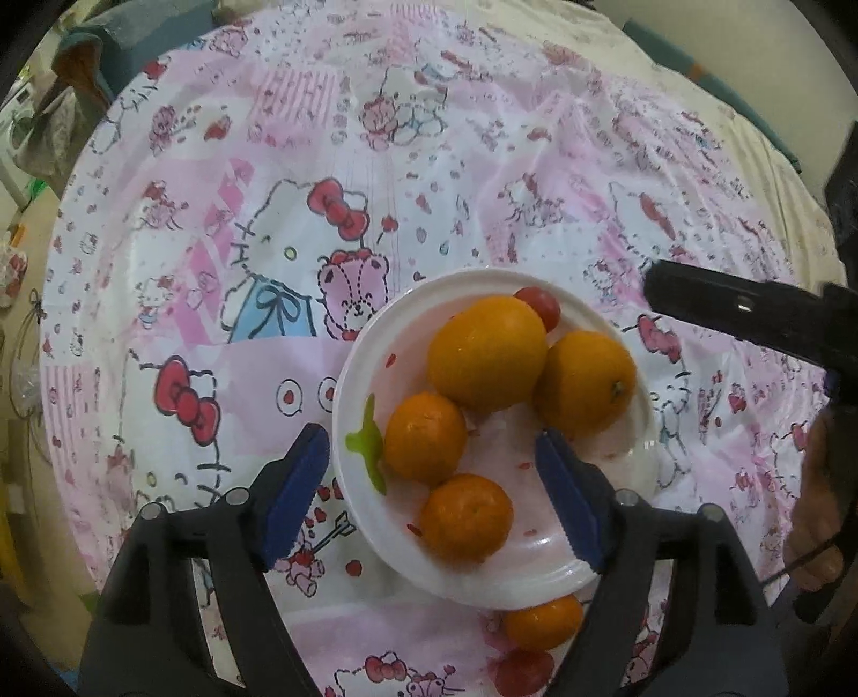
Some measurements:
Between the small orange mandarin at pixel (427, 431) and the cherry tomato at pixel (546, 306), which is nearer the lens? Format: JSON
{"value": "small orange mandarin"}
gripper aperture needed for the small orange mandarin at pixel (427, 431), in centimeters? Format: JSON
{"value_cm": 3.8}
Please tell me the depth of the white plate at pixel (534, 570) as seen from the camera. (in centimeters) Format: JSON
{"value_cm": 14.1}
